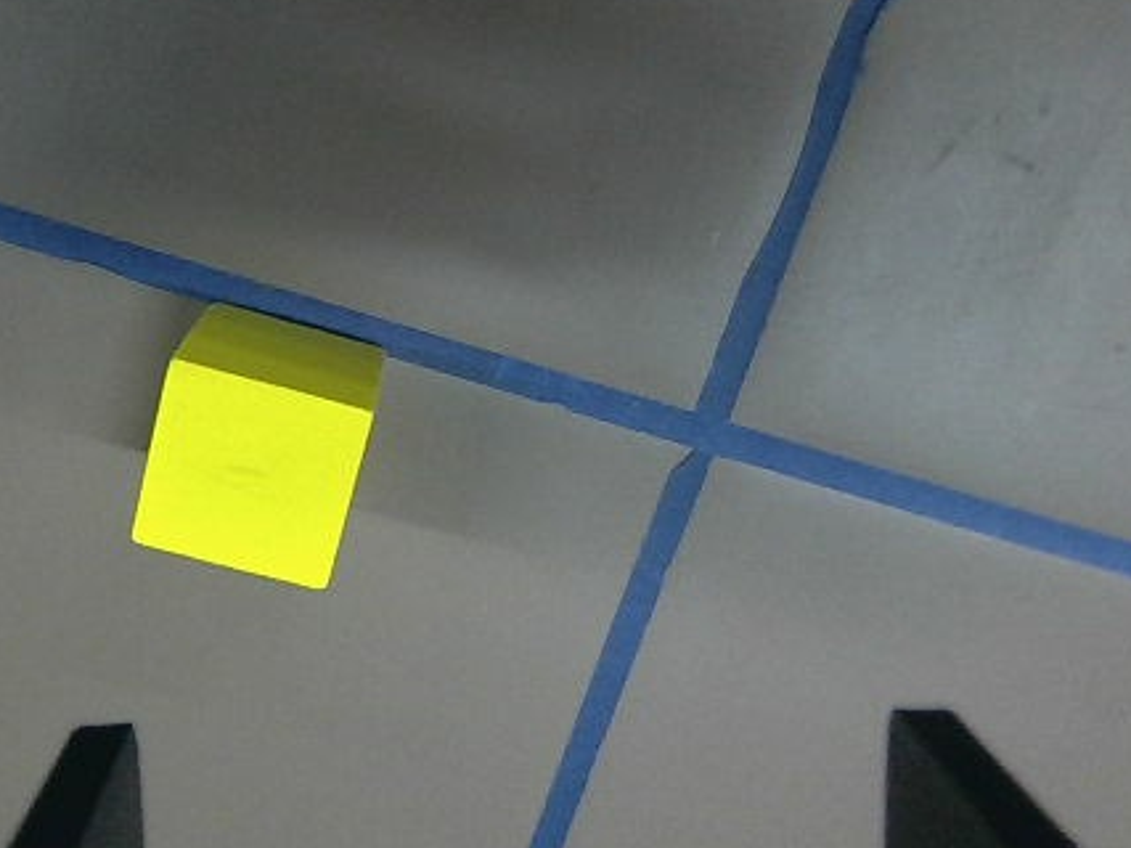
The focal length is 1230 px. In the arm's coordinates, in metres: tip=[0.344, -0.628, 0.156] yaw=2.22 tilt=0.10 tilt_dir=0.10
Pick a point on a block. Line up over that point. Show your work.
Block: pixel (263, 417)
Spot straight below the gripper: (494, 395)
Offset right in the picture ≈ -0.051 m
Offset up in the picture ≈ 0.010 m
Picture right, in the arm's axes = (cos(yaw), sin(yaw)) = (cos(2.22), sin(2.22)) = (-0.605, 0.797)
Picture up, in the arm's axes = (-sin(yaw), cos(yaw)) = (-0.797, -0.605)
Move = offset right · picture right + offset up · picture up = -0.051 · (-0.605, 0.797) + 0.010 · (-0.797, -0.605) = (0.023, -0.047) m
New position = tip + move = (0.344, -0.628) + (0.023, -0.047) = (0.367, -0.675) m
Distance to move = √(0.023² + (-0.047)²) = 0.052 m
Lined up already (within 0.02 m)? 0.052 ≥ 0.02, so no
